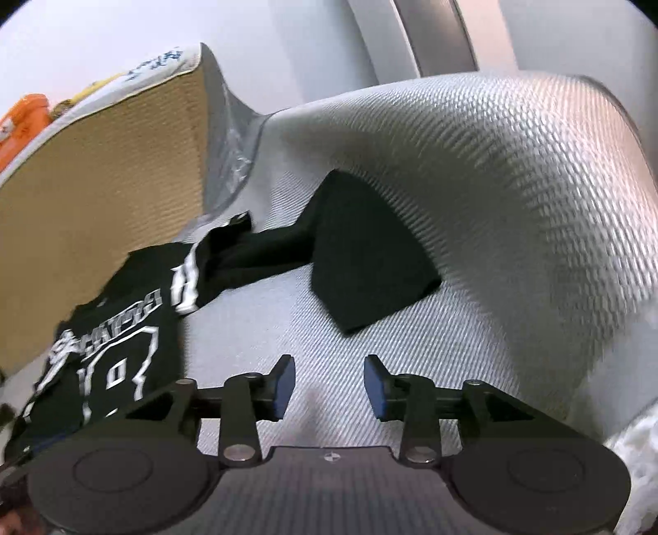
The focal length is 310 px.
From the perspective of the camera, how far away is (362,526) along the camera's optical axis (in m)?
0.04

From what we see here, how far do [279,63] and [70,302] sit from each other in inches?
30.12

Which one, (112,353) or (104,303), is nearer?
(112,353)

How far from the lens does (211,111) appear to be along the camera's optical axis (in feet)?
1.60

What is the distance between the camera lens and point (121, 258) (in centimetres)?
51.7

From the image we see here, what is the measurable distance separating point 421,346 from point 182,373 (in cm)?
22.3

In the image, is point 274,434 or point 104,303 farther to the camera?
point 104,303

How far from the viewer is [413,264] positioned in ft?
0.71

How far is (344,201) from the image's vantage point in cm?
26.2

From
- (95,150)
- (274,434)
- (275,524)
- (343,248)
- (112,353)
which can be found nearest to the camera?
(275,524)

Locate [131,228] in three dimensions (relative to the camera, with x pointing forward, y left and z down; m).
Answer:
(0.508, 0.396, -0.123)

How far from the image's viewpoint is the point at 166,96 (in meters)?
0.44

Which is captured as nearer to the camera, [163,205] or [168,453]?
[168,453]

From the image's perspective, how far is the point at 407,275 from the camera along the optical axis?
0.21 m

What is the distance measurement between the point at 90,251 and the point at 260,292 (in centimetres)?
46.4

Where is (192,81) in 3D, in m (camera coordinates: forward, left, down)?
(0.446, 0.268, -0.401)

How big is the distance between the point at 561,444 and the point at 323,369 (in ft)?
0.56

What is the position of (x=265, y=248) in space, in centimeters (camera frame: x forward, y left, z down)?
(32.0, 7.0, -4.5)

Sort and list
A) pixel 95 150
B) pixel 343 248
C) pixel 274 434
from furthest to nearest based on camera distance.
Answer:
pixel 95 150 → pixel 343 248 → pixel 274 434

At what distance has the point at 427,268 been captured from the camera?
21.1 cm

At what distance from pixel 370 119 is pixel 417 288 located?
0.480ft

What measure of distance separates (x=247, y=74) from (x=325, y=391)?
0.78 metres

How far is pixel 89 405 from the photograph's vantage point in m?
0.27
